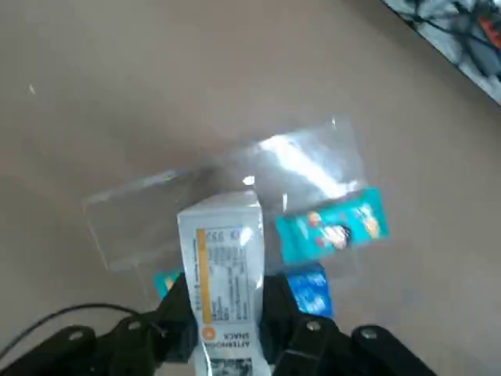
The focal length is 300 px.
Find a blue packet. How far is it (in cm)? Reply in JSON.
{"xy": [311, 235], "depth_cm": 34.1}
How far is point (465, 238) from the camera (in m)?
0.47
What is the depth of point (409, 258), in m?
0.48
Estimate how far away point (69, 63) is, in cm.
44.0
